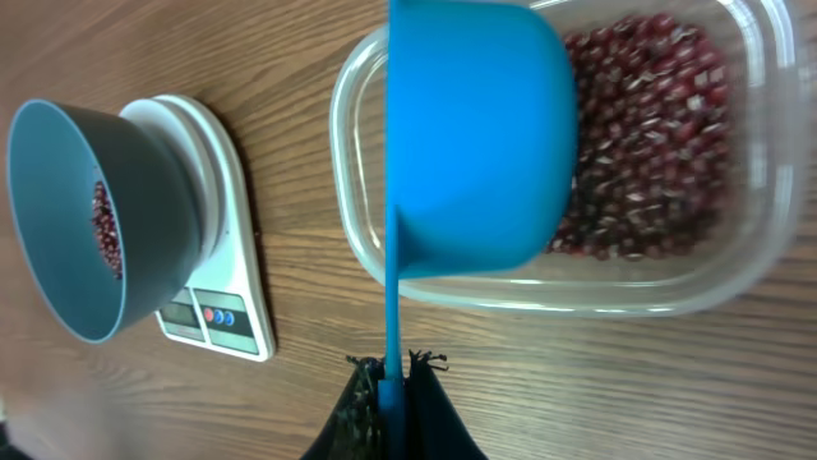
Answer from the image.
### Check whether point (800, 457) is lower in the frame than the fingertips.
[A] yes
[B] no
A

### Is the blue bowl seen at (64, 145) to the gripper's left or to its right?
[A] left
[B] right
A

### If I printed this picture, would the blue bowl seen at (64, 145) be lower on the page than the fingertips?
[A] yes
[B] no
B

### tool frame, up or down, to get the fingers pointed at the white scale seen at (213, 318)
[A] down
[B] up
A

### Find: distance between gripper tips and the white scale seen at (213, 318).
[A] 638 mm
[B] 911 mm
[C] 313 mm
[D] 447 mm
C

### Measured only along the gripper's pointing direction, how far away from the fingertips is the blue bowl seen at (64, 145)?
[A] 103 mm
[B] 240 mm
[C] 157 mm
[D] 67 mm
B

